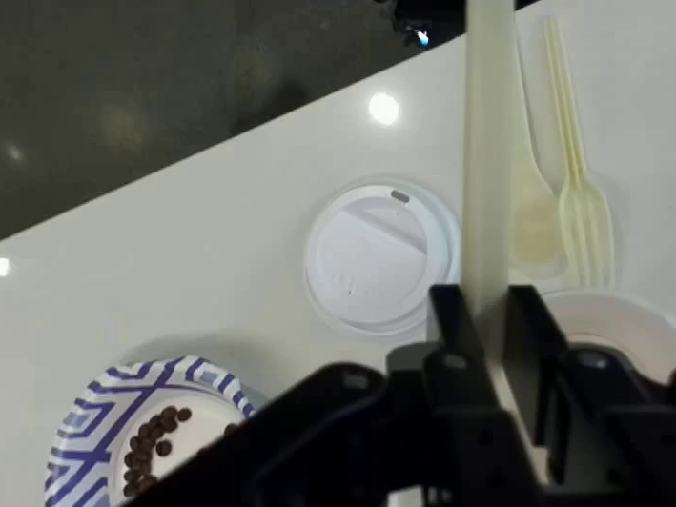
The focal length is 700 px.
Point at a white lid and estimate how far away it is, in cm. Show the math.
Position in the image: (382, 235)
Endpoints: (382, 179), (382, 335)
Apparent size = 335 - 179 = 156 px
Real size ~ 8.4 cm
Depth = focal length * real size / apparent size = 700 * 8.4 / 156 = 37.7 cm
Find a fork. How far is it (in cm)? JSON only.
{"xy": [586, 231], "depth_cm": 35.0}
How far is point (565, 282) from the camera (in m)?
0.359
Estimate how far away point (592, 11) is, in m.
0.372
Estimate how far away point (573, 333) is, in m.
0.353
